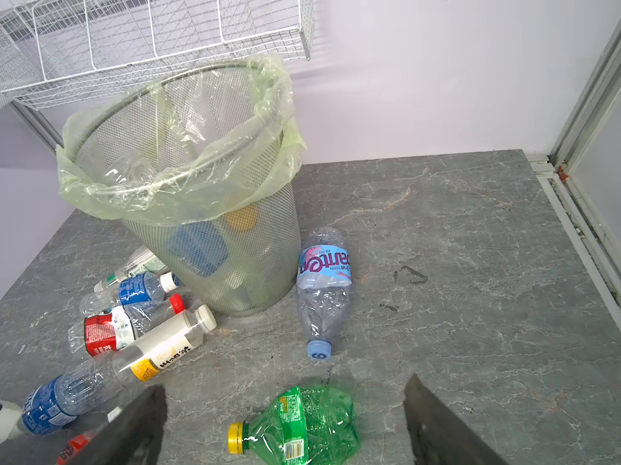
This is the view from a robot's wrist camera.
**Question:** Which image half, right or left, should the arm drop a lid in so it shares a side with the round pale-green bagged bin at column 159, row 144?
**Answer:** Left

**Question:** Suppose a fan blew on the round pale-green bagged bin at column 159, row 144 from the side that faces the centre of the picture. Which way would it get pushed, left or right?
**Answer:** Left

